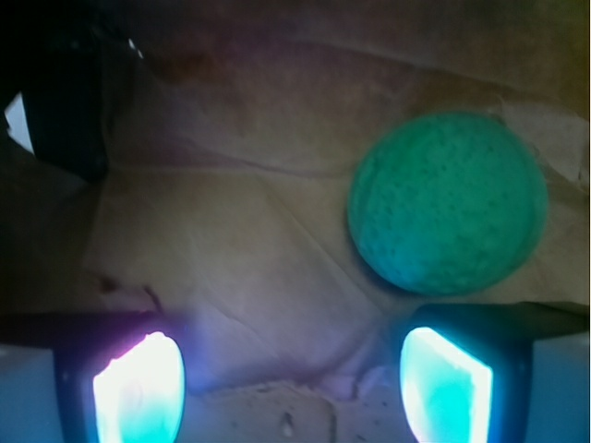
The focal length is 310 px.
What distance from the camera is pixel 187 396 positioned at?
70 millimetres

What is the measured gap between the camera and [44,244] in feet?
0.249

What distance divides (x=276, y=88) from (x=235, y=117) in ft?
0.042

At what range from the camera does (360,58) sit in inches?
2.98

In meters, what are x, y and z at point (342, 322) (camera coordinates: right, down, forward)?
(0.015, 0.024, 0.074)

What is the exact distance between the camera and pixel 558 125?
0.258 feet

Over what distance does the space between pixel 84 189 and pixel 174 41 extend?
44 mm

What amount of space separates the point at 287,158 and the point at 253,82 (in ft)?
0.070

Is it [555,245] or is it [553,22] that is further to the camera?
[555,245]

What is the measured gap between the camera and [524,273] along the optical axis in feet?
0.259

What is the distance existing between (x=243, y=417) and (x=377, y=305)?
41 millimetres

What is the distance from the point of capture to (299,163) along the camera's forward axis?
85 millimetres

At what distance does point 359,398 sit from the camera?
70 mm

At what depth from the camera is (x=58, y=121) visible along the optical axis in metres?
0.066

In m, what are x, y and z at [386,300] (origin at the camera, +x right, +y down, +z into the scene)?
(0.027, 0.019, 0.076)

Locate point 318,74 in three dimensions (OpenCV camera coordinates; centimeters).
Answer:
(1.0, -3.9, 7.8)

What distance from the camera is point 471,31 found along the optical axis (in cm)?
6.8

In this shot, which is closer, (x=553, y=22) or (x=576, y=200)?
(x=553, y=22)

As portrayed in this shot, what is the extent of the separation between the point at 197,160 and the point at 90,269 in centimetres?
4.0

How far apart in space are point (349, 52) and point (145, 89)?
5.2 cm
